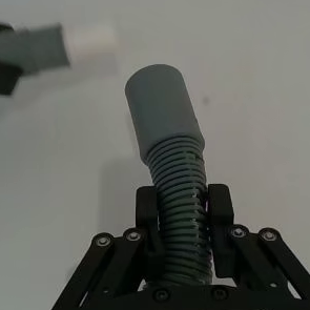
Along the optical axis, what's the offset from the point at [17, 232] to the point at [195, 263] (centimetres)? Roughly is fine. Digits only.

-5

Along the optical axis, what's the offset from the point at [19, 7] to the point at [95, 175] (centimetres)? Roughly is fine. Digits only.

-6

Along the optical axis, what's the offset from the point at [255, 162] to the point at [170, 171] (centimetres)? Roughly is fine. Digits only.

-5

